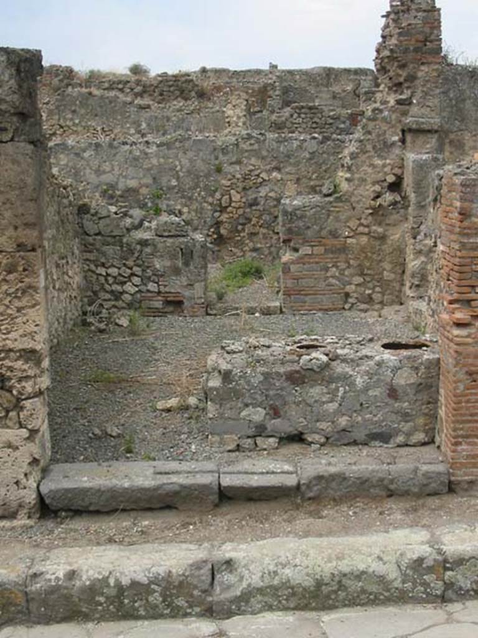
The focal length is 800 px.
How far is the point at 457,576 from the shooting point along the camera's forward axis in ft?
14.5

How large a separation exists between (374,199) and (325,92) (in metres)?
13.6

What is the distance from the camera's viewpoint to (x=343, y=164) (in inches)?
425

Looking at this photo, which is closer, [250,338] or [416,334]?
[250,338]

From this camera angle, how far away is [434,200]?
25.4 feet

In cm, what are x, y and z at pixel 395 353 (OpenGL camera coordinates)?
(107, -24, -546)

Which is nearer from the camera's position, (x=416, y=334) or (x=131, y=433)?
(x=131, y=433)

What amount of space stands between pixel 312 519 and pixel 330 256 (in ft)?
19.8

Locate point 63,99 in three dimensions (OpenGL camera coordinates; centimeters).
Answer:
(-441, 551, -2003)

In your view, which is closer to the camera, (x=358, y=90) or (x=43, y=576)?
(x=43, y=576)

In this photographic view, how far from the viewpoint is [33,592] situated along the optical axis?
14.0 ft

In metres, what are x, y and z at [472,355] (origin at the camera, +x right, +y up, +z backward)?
(1.46, -0.23, -4.99)

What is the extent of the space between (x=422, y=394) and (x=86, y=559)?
97.3 inches

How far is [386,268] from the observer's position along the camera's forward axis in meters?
10.5

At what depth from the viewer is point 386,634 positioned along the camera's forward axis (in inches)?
160

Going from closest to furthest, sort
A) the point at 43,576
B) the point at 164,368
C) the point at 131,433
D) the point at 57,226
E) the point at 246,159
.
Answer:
the point at 43,576 < the point at 131,433 < the point at 164,368 < the point at 57,226 < the point at 246,159

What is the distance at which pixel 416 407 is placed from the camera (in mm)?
5422

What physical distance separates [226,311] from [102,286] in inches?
62.5

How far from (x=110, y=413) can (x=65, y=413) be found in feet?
1.13

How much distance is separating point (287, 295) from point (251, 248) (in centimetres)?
391

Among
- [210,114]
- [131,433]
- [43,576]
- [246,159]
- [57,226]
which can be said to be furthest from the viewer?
[210,114]

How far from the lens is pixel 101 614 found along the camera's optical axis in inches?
170

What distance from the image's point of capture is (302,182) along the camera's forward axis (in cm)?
1421
